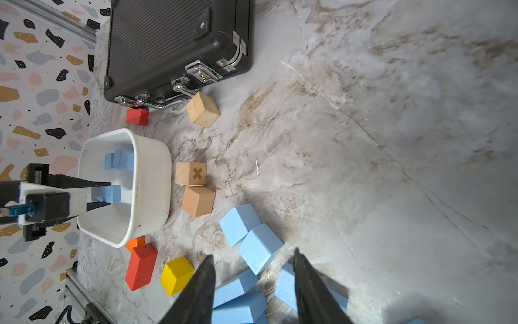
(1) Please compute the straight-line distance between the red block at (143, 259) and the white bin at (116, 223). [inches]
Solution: About 4.3 in.
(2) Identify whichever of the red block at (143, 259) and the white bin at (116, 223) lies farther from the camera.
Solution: The white bin lies farther out.
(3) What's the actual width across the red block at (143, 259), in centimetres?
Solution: Something like 3.9 cm.
